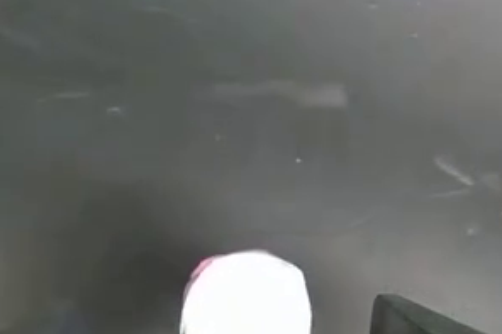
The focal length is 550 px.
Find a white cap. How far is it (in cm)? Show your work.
Pixel: (245, 319)
Edges: (180, 316), (312, 316)
Size in the image = 312 - 180 = 132 px
Actual size ≈ 2.6 cm
Depth = focal length * actual size / size in the image = 550 * 2.6 / 132 = 10.8 cm
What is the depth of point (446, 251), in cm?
17.5
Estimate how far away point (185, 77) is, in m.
0.176
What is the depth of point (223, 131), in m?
0.175
